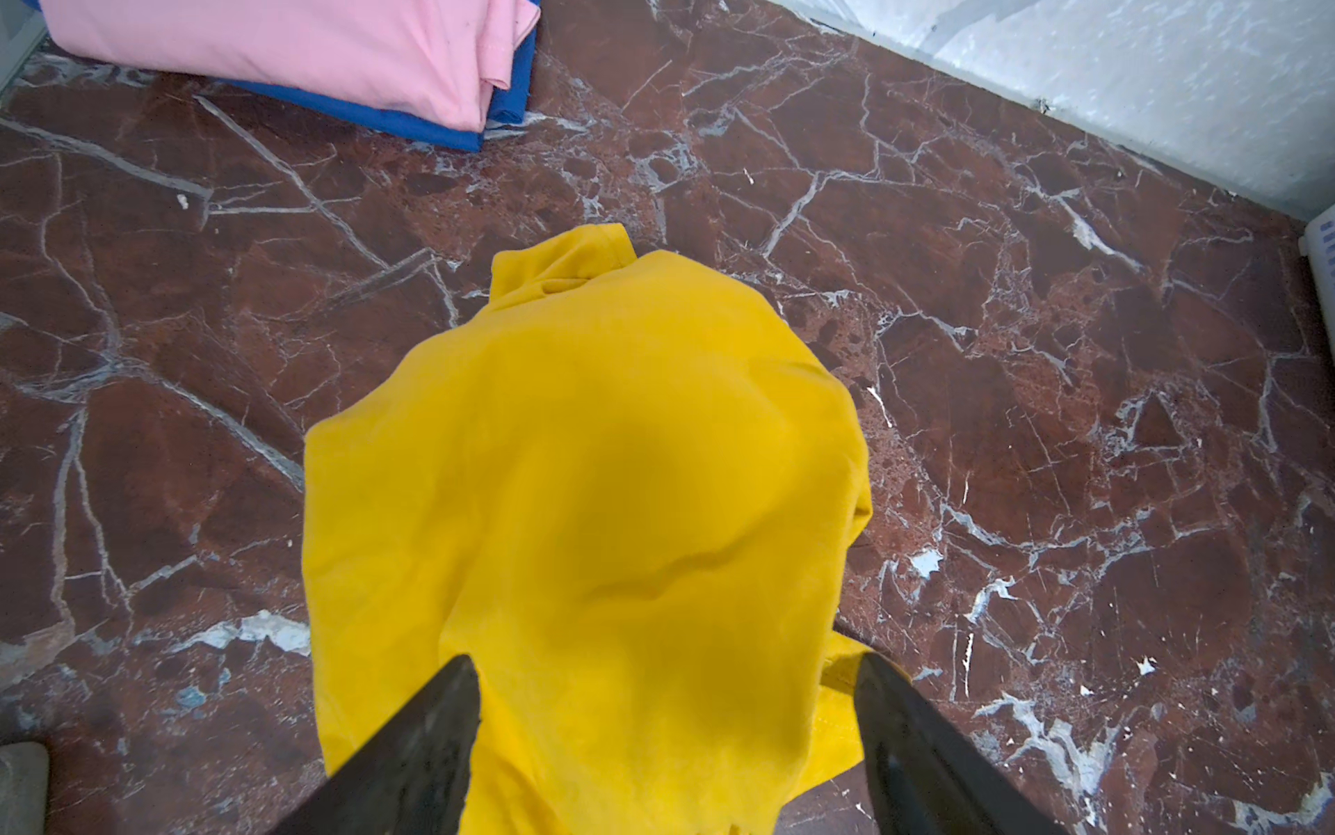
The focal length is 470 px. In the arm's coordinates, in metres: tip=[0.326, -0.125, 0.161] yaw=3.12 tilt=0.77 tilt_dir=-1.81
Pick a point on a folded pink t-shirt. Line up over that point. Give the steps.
Folded pink t-shirt: at (289, 50)
Where the gripper would land: (597, 613)
Gap right in the image ≈ -0.170 m
Gap up in the image ≈ 0.257 m
Image right, in the arm's axes = (cos(yaw), sin(yaw)) = (cos(3.12), sin(3.12)) = (-1.000, 0.022)
Image up, in the arm's axes = (-sin(yaw), cos(yaw)) = (-0.022, -1.000)
Move = gap right * image right + gap up * image up = -0.170 * (-1.000, 0.022) + 0.257 * (-0.022, -1.000) = (0.164, -0.261) m
Target = tip + move = (0.326, -0.125) + (0.164, -0.261) = (0.490, -0.386) m
Length of the move = sqrt(0.164^2 + (-0.261)^2) = 0.308 m
Lined up before the move (within 0.02 m)? 0.308 >= 0.02, so no
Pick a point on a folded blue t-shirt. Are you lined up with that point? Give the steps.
Folded blue t-shirt: at (434, 133)
Where the gripper would land: (597, 613)
Gap right in the image ≈ -0.105 m
Gap up in the image ≈ 0.247 m
Image right, in the arm's axes = (cos(yaw), sin(yaw)) = (cos(3.12), sin(3.12)) = (-1.000, 0.022)
Image up, in the arm's axes = (-sin(yaw), cos(yaw)) = (-0.022, -1.000)
Move = gap right * image right + gap up * image up = -0.105 * (-1.000, 0.022) + 0.247 * (-0.022, -1.000) = (0.100, -0.249) m
Target = tip + move = (0.326, -0.125) + (0.100, -0.249) = (0.426, -0.374) m
Length of the move = sqrt(0.100^2 + (-0.249)^2) = 0.268 m
Lined up (within 0.02 m)? 0.268 >= 0.02, so no
